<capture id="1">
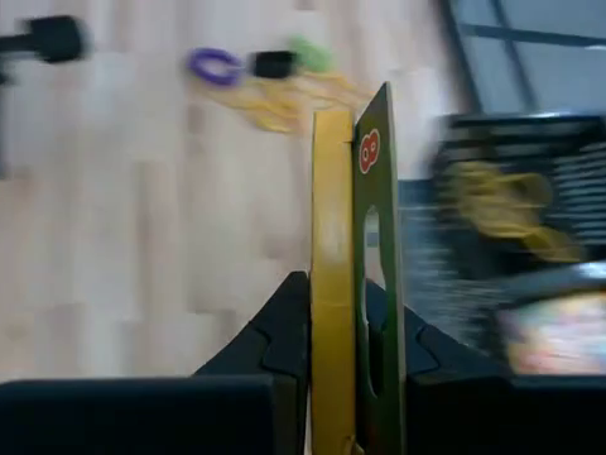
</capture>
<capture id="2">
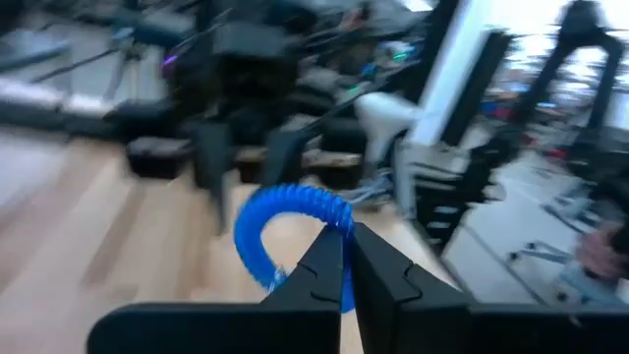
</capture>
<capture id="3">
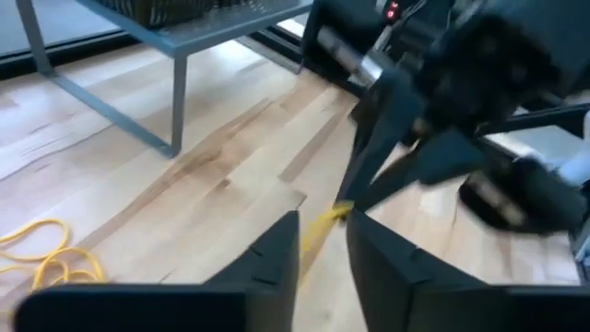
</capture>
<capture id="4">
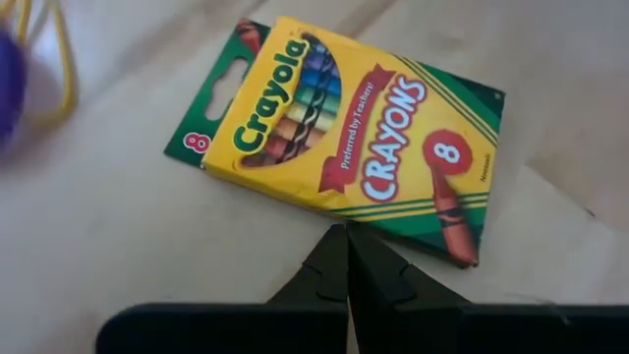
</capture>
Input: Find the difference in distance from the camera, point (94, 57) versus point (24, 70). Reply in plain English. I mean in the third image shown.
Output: Point (94, 57) sits deeper in the scene than point (24, 70), by 62 millimetres.
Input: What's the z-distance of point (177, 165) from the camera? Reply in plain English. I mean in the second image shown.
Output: By my estimate, point (177, 165) is 239 millimetres from the camera.
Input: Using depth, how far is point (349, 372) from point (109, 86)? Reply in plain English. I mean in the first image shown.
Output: The actual distance between point (349, 372) and point (109, 86) is close to 434 millimetres.
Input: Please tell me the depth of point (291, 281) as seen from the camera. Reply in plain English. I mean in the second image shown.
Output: From the lens, point (291, 281) is about 66 millimetres away.
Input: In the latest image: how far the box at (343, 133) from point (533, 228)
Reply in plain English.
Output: The Euclidean distance from the box at (343, 133) to point (533, 228) measures 76 millimetres.
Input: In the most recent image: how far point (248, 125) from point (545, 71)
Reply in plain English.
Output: From point (248, 125) to point (545, 71) it is 130 millimetres.
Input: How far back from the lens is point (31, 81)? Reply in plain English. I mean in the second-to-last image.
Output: Point (31, 81) sits 349 millimetres from the camera.
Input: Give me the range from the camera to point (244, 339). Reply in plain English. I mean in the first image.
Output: The depth of point (244, 339) is 70 millimetres.
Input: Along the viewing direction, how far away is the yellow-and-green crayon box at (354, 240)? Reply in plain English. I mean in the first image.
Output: From where the picture was taken, the yellow-and-green crayon box at (354, 240) is about 90 millimetres away.
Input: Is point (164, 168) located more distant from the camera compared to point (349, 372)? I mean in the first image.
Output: Yep
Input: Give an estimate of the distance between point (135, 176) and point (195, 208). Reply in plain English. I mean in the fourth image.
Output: The distance separating point (135, 176) and point (195, 208) is roughly 24 millimetres.
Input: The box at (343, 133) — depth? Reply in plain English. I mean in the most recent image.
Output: By my estimate, the box at (343, 133) is 110 millimetres from the camera.
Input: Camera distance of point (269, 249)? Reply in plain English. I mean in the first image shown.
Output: Measured from the camera, point (269, 249) is 408 millimetres away.
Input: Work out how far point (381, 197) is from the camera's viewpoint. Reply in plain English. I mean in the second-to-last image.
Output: The camera sees point (381, 197) at a depth of 153 millimetres.
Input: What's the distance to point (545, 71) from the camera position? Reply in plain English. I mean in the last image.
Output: The distance between the lens and point (545, 71) is 138 millimetres.
